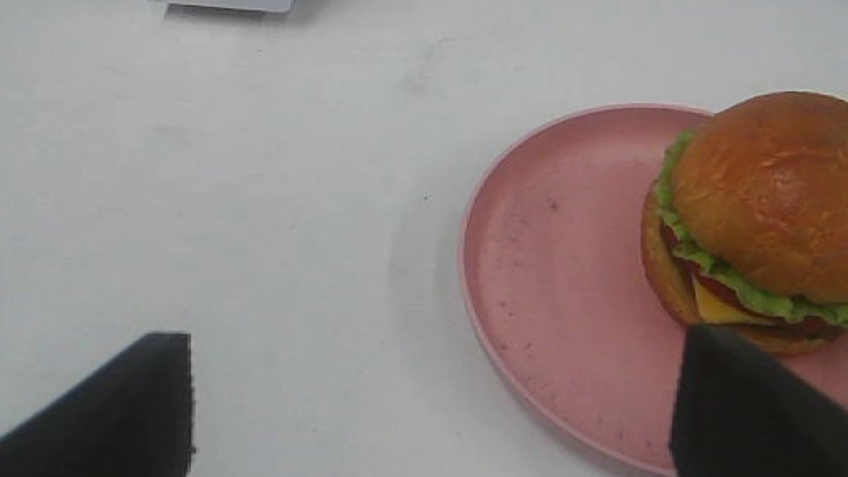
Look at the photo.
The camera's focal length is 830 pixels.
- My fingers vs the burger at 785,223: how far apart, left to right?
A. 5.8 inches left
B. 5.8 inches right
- B
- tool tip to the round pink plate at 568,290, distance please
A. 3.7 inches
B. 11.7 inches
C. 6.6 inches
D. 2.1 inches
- B
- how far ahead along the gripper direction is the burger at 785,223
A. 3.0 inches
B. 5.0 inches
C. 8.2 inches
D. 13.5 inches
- C
